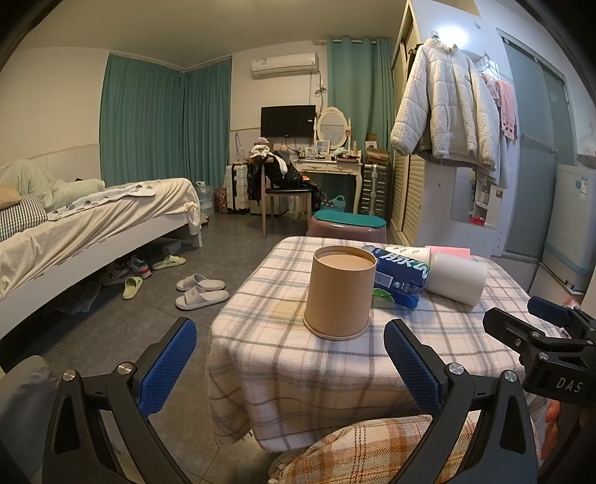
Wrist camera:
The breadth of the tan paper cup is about 74 mm.
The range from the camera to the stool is 876 mm.
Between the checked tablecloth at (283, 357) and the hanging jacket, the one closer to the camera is the checked tablecloth.
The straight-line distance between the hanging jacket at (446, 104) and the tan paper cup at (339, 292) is 1214 mm.
